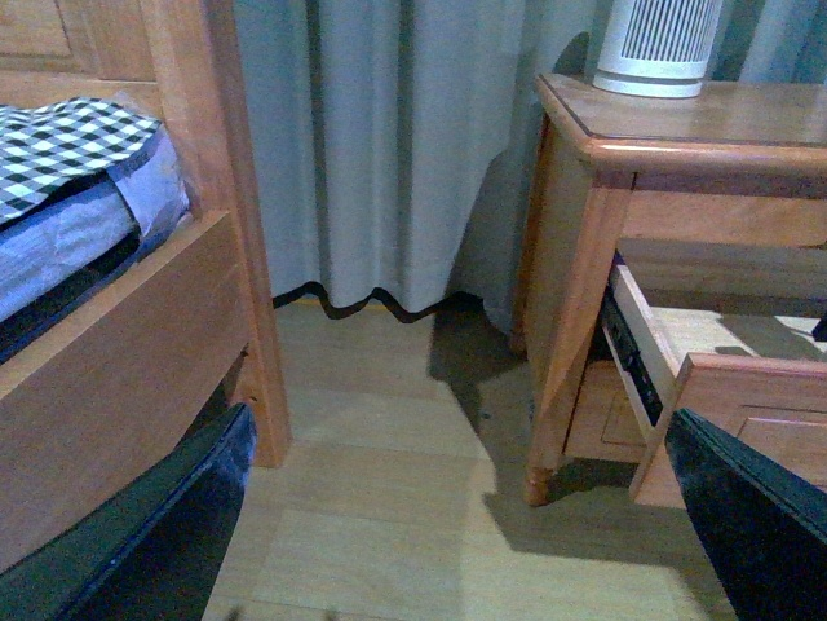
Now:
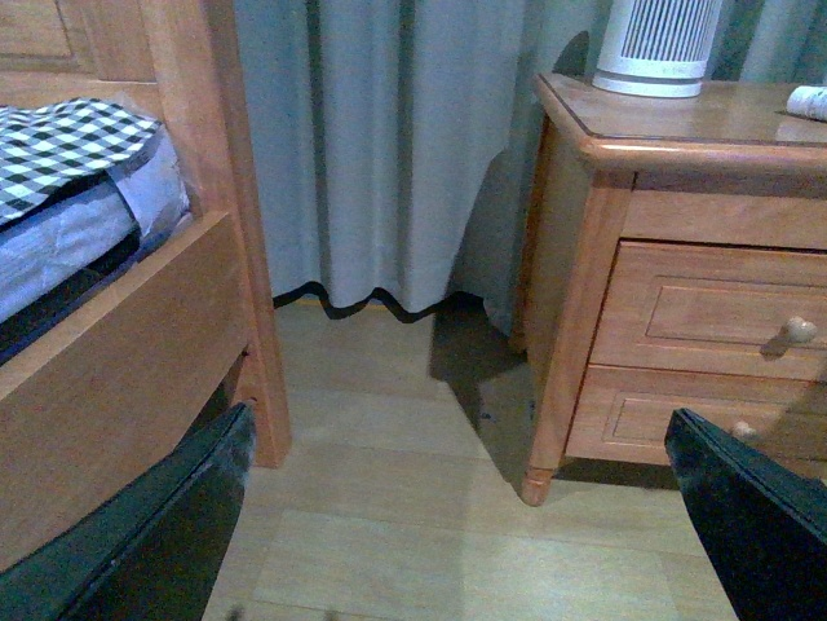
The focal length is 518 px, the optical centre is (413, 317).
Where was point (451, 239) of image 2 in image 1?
[451, 240]
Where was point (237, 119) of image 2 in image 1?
[237, 119]
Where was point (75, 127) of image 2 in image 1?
[75, 126]
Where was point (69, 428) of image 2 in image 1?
[69, 428]
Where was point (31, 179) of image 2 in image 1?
[31, 178]
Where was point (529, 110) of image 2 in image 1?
[528, 110]
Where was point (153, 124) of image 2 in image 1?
[152, 124]
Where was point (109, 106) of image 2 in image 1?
[108, 106]
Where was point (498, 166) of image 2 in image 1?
[497, 166]
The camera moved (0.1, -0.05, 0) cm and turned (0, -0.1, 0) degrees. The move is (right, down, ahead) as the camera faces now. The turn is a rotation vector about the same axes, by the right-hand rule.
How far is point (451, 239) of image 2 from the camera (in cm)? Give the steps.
Same point in image 1: (451, 240)
Lens distortion: small
Corrected for the turn = (451, 240) rotated by (0, 0.1, 0) degrees = (452, 240)
Parallax in x = 452 - 451 = 1 px, too small to triangulate
Estimated depth ≈ 94.9 cm
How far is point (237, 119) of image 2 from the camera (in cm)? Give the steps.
Same point in image 1: (237, 119)
Lens distortion: small
Corrected for the turn = (237, 119) rotated by (0, 0.1, 0) degrees = (238, 119)
Parallax in x = 238 - 237 = 1 px, too small to triangulate
Estimated depth ≈ 49.3 cm
